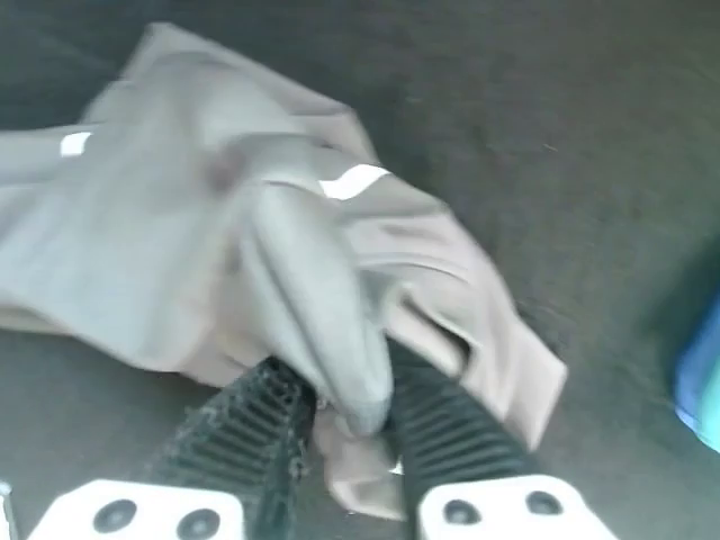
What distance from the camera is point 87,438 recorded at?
0.252 meters

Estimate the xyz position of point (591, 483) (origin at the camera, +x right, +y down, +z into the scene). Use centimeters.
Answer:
(11.4, 10.7, 24.9)

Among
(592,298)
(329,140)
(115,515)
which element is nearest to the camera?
(115,515)

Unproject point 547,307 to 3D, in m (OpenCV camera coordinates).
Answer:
(0.084, 0.020, 0.225)

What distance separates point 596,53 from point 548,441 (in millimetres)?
171

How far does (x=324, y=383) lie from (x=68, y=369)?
0.615ft

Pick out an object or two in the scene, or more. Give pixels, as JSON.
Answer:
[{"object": "grey shirt", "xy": [169, 225]}]

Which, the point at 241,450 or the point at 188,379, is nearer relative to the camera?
the point at 241,450

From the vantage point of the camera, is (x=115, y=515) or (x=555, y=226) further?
(x=555, y=226)

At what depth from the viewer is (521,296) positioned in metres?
0.224

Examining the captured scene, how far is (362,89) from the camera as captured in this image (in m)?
0.202

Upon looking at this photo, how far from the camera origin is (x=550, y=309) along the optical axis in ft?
0.738

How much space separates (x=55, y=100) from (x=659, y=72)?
0.785 ft

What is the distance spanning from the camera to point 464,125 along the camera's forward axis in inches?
8.05

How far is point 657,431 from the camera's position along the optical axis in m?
0.239

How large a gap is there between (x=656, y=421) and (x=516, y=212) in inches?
4.79

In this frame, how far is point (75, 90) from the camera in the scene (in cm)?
20.8

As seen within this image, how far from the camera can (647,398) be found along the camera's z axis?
235 millimetres
